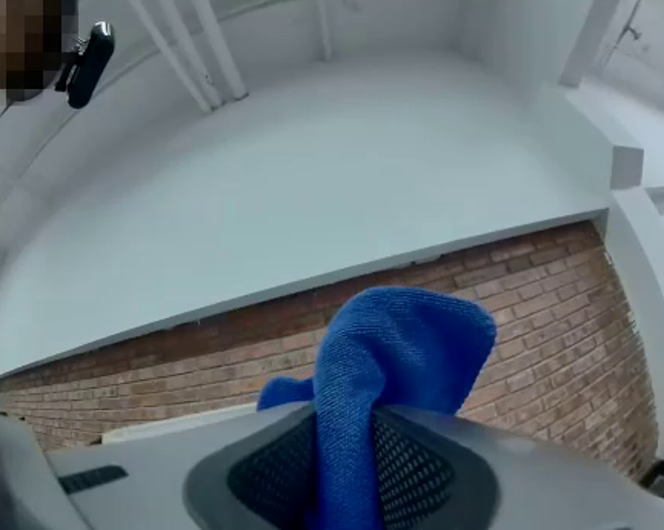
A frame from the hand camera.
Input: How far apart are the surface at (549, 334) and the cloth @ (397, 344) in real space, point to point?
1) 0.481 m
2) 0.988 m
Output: 2) 0.988 m
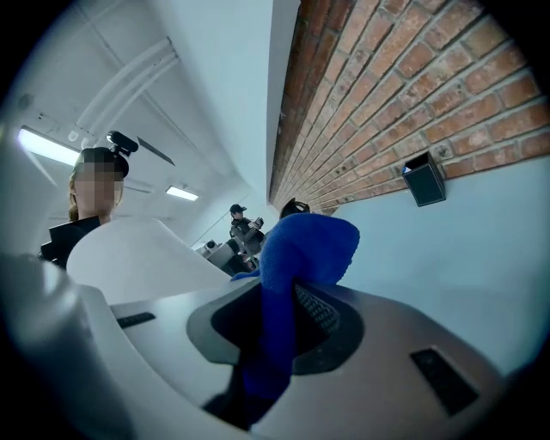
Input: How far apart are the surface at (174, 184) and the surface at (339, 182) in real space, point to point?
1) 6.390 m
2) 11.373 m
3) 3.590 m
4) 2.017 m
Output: 3) 3.590 m
